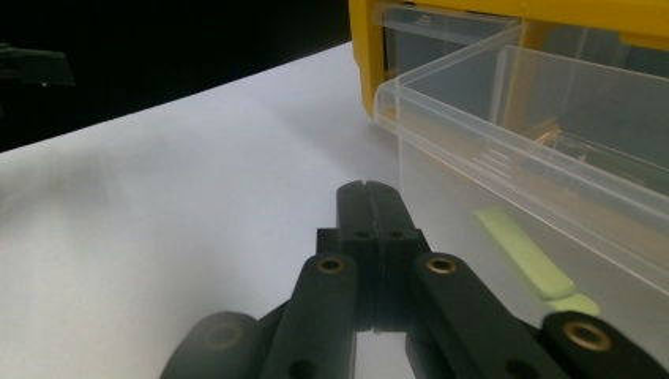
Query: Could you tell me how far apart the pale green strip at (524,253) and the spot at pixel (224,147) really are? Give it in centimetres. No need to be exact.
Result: 26 centimetres
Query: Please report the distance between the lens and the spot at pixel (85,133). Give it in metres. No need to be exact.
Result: 0.38 metres
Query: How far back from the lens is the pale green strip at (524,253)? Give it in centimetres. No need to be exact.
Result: 15 centimetres
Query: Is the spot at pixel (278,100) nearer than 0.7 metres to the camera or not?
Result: Yes
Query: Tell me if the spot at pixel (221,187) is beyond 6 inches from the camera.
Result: Yes
